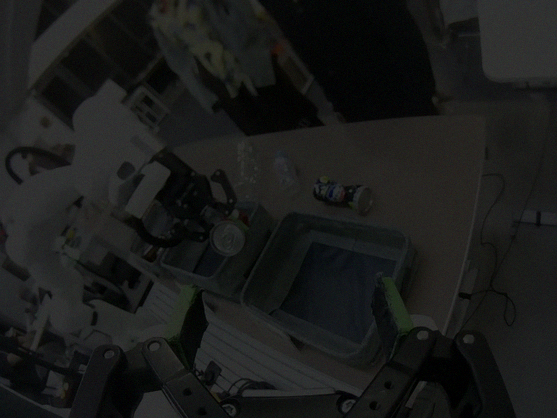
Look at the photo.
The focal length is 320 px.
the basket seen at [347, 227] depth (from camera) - 57.9 cm.
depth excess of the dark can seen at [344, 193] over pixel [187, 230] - 14.7 cm.
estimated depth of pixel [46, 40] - 375.4 cm.
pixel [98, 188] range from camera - 46.0 cm.
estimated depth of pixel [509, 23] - 64.5 cm.
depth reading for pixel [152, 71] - 530.9 cm.
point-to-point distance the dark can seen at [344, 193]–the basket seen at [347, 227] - 9.6 cm.
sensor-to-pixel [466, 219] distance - 50.3 cm.
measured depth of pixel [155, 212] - 116.1 cm.
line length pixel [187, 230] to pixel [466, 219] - 48.7 cm.
